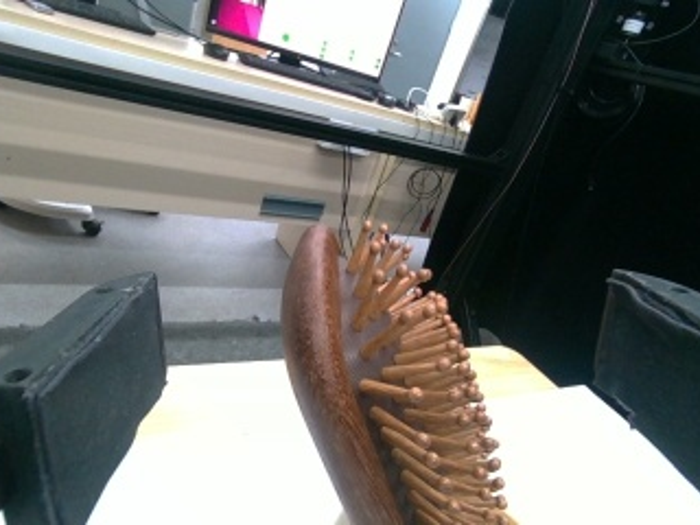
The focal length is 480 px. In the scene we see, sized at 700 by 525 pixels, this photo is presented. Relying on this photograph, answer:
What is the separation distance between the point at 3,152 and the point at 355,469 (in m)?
1.291

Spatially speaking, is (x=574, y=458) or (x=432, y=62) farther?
(x=432, y=62)

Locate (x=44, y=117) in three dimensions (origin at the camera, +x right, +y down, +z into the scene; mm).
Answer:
(-702, -335, 1055)

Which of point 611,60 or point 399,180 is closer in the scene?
point 611,60

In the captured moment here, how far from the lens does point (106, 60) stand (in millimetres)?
1013

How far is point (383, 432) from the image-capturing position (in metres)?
0.097

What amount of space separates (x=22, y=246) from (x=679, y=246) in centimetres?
189.5

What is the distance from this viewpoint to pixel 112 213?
1888mm

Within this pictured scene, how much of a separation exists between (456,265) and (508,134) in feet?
1.309

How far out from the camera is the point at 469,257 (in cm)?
141.0

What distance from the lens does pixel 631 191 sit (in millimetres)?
1261

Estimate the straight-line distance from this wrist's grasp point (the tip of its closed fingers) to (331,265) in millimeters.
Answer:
11

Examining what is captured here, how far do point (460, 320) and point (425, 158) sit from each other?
21.47 inches

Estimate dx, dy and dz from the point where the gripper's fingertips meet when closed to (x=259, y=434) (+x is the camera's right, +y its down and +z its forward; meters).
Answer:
(-0.069, 0.114, 0.218)

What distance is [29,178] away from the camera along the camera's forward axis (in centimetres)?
111.5

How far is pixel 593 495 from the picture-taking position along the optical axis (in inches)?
15.01

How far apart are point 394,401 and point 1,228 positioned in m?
1.889

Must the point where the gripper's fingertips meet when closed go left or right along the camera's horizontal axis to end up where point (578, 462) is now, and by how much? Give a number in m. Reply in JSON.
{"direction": "right", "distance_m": 0.190}

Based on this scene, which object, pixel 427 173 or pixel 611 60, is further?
pixel 427 173

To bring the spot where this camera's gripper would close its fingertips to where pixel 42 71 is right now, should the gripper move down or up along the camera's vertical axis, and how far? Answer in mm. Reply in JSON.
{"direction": "up", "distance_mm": 321}

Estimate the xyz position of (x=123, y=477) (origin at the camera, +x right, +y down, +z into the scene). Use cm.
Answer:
(-13.1, 12.5, 26.8)

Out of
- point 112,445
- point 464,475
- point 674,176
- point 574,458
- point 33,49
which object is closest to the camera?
point 112,445

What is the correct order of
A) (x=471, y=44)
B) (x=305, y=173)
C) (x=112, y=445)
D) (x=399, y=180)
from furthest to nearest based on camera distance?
1. (x=471, y=44)
2. (x=399, y=180)
3. (x=305, y=173)
4. (x=112, y=445)

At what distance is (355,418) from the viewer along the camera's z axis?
9.4 centimetres

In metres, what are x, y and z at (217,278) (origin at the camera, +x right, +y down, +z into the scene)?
(-0.484, 0.060, 1.713)

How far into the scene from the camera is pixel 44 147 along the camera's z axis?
109.2 cm

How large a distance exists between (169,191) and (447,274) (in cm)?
85.0
